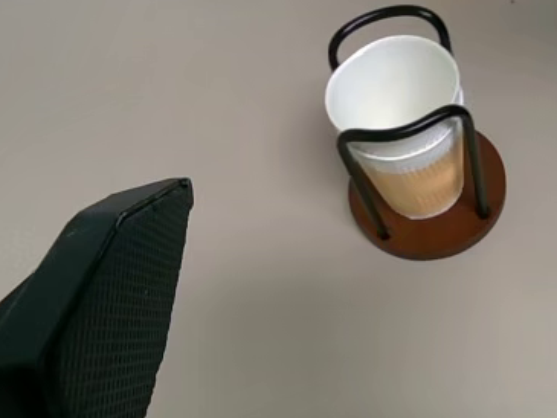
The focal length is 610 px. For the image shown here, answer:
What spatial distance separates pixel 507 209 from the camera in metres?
0.36

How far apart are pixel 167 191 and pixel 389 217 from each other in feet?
0.96

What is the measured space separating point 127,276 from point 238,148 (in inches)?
15.05

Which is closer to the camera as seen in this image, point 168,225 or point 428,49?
point 168,225

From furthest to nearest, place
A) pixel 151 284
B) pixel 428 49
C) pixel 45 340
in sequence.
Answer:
pixel 428 49 > pixel 151 284 > pixel 45 340

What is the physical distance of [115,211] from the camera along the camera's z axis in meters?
0.08

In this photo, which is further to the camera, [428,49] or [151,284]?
[428,49]

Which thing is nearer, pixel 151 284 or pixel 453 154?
pixel 151 284

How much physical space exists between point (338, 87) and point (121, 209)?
260 millimetres

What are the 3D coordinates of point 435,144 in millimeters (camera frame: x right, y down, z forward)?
(78, -32, 289)

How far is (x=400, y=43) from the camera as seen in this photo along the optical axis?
315mm

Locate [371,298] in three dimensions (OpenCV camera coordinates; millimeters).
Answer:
(57, 54, 367)

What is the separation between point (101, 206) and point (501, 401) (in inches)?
11.25

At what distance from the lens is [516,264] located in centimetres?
34.5

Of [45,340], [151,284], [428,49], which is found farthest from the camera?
[428,49]

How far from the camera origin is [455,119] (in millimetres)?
288

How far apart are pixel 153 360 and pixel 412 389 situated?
27.3 cm

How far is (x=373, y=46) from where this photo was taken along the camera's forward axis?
1.056 ft

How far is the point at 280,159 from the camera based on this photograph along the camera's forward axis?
0.44m

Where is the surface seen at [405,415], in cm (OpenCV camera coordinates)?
(6.9, 11.1, 32.9)

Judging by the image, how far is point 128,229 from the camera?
0.260ft

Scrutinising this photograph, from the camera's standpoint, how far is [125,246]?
78 mm

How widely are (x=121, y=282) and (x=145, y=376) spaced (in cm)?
1.6
